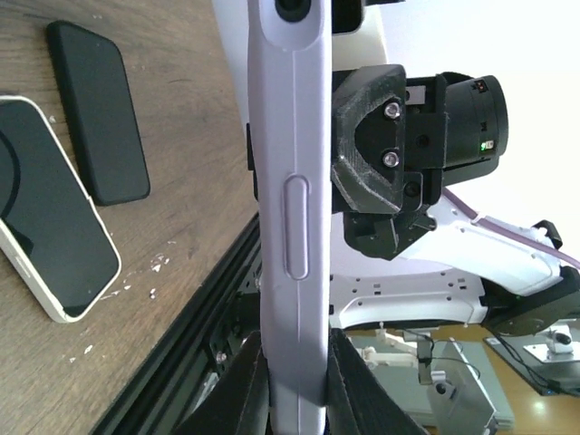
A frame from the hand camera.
Along where the gripper points, the separation between its tips and the white case at column 19, row 258 is 12.0 cm.
The camera sees the phone at column 87, row 61 at a depth of 29.8 cm.
The arm's lateral step to align the jaws with the white case at column 19, row 258 is 17.5 cm to the left.
The planar move that aligns the end effector with the phone at column 87, row 61 is 17.6 cm to the left and 6.9 cm up.
